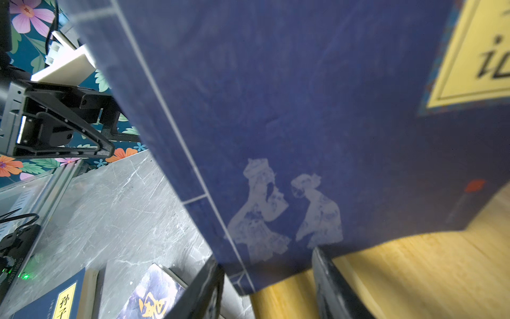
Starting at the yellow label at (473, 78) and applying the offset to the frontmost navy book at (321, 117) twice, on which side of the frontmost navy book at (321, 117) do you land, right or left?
left

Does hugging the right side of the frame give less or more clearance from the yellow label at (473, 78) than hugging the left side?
less

